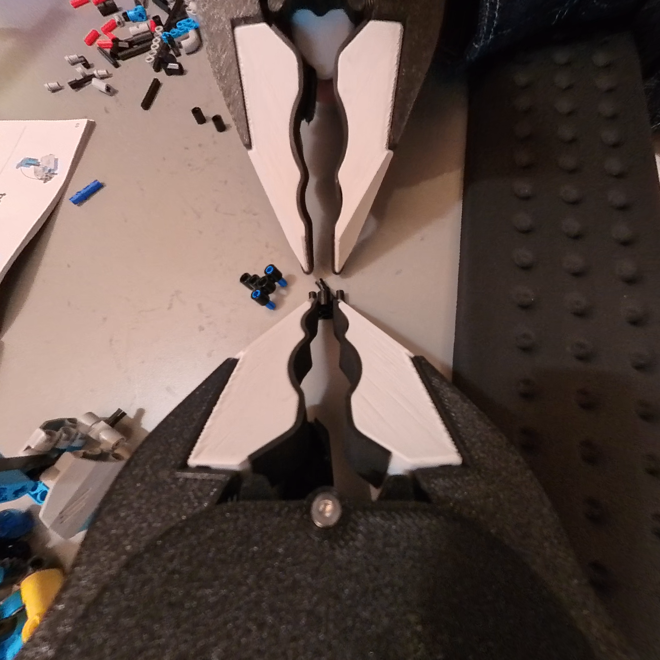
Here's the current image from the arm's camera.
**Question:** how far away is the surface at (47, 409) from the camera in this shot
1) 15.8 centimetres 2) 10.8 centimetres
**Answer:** 1

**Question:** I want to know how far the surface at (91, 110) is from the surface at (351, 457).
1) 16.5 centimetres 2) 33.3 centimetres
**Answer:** 2

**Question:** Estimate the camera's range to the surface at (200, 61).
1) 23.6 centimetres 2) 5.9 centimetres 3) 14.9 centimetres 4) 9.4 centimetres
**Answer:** 1

